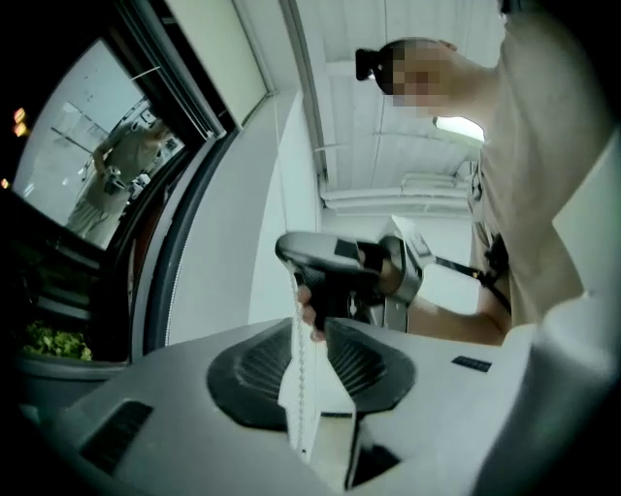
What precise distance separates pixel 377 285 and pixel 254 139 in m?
0.628

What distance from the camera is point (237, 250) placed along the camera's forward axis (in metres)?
0.288

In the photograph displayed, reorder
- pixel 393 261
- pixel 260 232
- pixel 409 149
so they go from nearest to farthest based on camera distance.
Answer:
pixel 393 261 → pixel 260 232 → pixel 409 149

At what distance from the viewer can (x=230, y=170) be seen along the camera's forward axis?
16.22 inches

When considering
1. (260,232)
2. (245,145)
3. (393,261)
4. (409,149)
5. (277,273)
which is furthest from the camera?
(409,149)

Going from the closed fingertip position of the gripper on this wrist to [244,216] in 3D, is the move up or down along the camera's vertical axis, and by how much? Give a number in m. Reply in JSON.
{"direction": "up", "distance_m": 0.126}

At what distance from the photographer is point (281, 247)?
0.402 ft

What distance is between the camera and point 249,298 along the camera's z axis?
24.4 centimetres

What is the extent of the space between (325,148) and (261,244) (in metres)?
1.471

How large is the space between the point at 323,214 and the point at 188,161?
6.235ft

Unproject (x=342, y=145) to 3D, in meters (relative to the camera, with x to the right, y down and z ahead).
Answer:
(0.298, -1.065, 1.332)

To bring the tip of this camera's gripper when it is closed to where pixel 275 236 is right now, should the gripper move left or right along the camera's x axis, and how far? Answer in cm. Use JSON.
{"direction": "left", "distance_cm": 10.6}

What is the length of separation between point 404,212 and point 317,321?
232.0 centimetres

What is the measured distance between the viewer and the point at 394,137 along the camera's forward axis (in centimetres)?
127.7

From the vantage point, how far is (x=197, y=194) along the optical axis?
361 millimetres

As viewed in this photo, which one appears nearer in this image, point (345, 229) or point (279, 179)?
point (279, 179)

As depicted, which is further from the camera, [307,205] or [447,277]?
[447,277]

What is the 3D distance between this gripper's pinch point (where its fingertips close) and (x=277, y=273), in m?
0.279

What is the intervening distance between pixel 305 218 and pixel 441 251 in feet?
6.764

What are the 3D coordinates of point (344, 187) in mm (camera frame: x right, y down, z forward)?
(477, -913, 2097)

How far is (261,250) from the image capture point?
0.971ft

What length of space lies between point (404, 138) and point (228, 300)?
2.051m

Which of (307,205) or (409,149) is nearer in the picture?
(307,205)

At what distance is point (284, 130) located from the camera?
456 mm

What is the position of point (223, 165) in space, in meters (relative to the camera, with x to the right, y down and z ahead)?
(-0.321, -0.296, 0.436)

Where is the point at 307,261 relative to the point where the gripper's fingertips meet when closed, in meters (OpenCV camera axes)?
(-0.013, -0.042, 0.014)

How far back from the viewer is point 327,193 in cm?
173.4
